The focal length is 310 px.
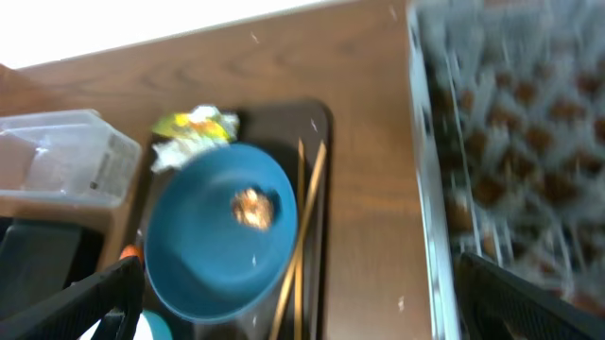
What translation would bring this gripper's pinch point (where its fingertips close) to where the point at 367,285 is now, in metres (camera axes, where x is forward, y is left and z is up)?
(0.227, -0.071, -0.088)

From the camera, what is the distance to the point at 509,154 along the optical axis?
12.12 inches

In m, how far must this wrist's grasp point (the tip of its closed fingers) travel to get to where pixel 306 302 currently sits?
0.262

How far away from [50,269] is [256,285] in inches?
14.72

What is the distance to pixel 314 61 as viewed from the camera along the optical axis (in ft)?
1.507

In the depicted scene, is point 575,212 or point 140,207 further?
point 140,207

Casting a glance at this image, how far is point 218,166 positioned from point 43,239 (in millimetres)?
366

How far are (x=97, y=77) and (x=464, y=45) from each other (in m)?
0.695

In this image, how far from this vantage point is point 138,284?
8.8cm

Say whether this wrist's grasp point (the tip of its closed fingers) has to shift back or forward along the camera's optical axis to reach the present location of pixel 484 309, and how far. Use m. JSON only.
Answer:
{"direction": "back", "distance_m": 0.018}

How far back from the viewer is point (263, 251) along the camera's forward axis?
36.9cm

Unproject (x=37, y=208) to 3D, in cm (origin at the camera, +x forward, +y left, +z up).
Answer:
(55.6, 48.0, -7.3)

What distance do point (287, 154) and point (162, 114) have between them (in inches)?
10.58

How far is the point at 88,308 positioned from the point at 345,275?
0.295m

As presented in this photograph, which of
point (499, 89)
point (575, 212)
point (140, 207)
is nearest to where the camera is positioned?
point (575, 212)

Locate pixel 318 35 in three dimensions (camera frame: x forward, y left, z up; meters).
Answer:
(0.476, -0.029, 0.207)

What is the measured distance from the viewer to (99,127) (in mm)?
443

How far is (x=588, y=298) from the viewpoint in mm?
249

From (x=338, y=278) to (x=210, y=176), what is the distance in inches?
8.31

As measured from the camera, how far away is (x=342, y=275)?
1.095 ft

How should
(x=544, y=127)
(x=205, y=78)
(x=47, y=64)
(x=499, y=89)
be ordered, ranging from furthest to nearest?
(x=47, y=64), (x=205, y=78), (x=499, y=89), (x=544, y=127)

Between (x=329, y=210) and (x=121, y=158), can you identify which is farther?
(x=121, y=158)

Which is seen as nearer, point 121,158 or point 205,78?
point 121,158

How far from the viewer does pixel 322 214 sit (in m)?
0.364

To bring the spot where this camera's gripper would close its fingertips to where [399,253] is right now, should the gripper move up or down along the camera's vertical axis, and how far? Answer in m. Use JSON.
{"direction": "down", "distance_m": 0.055}

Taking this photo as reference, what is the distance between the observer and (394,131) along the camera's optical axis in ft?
1.229

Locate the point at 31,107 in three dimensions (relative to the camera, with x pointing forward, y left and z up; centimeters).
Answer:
(70.5, 62.2, 14.3)
